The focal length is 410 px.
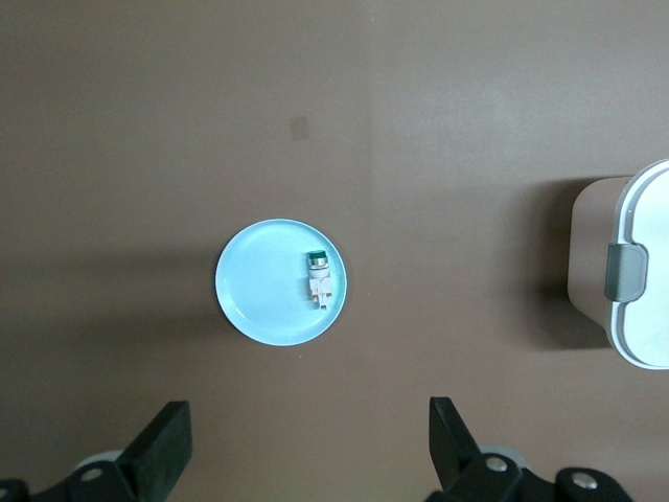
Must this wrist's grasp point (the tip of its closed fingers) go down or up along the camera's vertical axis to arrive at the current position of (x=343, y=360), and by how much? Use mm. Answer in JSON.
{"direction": "down", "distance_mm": 95}

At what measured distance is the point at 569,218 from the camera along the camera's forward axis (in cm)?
57.4

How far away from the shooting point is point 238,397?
24.36 inches

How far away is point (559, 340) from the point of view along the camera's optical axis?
0.610 metres

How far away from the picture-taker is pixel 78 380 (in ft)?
1.998

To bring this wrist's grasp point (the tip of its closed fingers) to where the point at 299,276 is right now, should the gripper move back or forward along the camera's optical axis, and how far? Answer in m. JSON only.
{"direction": "forward", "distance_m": 0.415}

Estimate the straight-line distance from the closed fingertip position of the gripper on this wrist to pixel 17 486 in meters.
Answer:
0.095

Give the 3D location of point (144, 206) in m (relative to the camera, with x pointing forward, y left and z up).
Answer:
(0.562, 0.269, 0.068)

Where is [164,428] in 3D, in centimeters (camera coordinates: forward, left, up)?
(12.8, 5.5, -5.5)

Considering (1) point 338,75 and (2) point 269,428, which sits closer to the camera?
(1) point 338,75

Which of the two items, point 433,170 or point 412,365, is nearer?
point 433,170

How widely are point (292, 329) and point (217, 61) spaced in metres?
0.380

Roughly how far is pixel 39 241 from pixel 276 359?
377mm

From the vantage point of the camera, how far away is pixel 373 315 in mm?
598

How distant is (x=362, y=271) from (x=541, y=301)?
27.2 cm

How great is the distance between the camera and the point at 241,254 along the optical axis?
57.1cm

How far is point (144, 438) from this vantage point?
0.397 feet

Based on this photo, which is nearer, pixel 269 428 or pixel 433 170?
pixel 433 170

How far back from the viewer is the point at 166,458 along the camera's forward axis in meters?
0.129

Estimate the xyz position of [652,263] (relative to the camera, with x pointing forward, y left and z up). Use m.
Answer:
(0.438, -0.344, -0.008)

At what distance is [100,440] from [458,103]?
2.404 ft

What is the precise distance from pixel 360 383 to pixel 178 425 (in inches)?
19.93

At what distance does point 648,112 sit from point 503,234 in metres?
0.252

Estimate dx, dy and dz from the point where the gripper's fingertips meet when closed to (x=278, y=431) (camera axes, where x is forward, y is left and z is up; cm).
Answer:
(46.7, 8.2, -21.3)

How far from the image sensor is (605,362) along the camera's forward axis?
0.617 meters
